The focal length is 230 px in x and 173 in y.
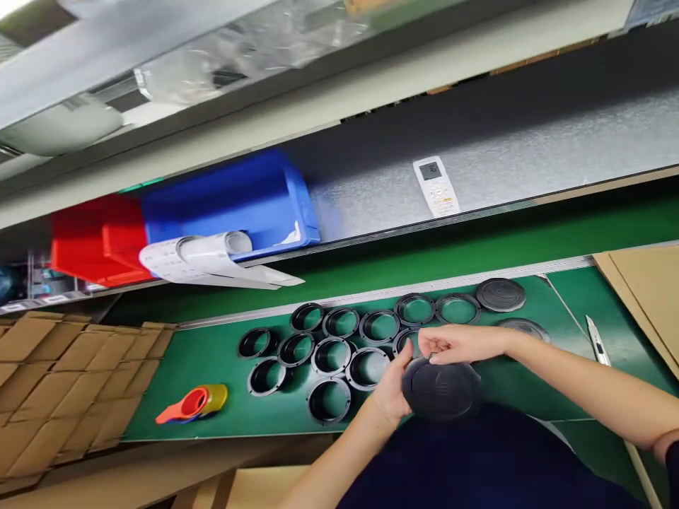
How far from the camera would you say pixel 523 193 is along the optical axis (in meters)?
0.31

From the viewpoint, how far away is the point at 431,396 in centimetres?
31.0

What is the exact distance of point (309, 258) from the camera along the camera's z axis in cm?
120.3

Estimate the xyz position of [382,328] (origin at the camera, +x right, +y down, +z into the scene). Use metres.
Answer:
(0.137, 0.311, 0.709)

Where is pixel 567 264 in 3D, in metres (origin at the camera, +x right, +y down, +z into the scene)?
(0.634, 0.039, 0.490)

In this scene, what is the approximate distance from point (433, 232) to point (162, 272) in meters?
0.78

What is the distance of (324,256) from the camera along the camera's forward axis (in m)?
1.15

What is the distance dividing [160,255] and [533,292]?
0.87 meters

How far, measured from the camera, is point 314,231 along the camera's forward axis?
18.29 inches

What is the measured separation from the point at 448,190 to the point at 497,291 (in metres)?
0.38

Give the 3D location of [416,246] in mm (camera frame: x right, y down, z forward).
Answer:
(318, -46, 892)

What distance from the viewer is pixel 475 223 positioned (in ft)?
2.47

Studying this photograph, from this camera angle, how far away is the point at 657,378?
0.977ft

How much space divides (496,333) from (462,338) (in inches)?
1.89

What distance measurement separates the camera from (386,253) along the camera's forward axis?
0.98 metres

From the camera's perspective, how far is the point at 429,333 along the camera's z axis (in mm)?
326
